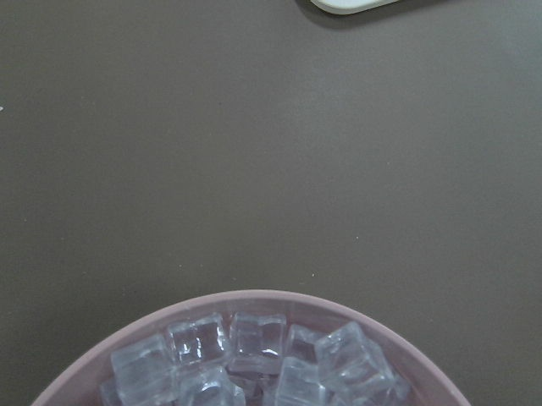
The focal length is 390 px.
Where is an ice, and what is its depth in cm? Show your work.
Location: (257, 336)
Opposite edges: (255, 371), (258, 315)
Apparent size = √((258 - 255)² + (371 - 315)²) = 56 px
Real size ≈ 2.3 cm
Distance = focal length · real size / apparent size = 390 · 2.3 / 56 = 16.0 cm
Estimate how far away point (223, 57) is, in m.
0.321
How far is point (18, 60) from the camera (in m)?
0.304
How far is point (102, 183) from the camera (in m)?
0.273
